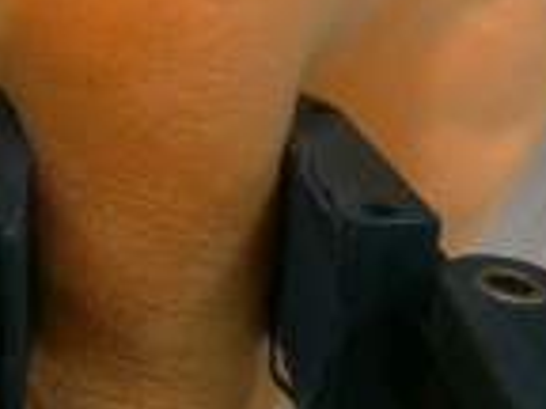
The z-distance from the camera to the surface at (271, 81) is 82 mm.
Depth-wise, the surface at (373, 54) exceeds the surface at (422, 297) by 22 mm.
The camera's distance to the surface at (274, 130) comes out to 84 mm.
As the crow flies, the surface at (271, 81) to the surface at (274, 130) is 5 mm.
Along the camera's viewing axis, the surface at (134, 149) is 80 mm out.
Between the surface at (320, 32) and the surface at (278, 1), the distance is 10 mm.
